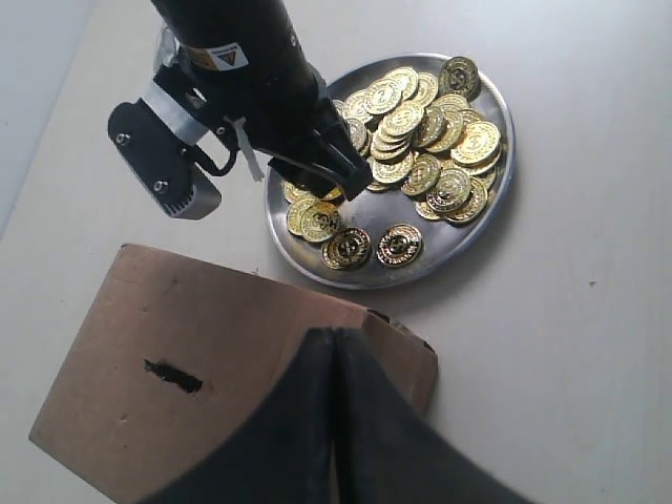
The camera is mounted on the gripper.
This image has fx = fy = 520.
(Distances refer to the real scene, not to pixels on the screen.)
Going straight from point (559, 75) to point (558, 329) covers 182 mm.
Going straight from point (534, 314) to point (133, 205) covers 396 mm.
Going straight from point (666, 176) to point (26, 476) covers 539 mm.
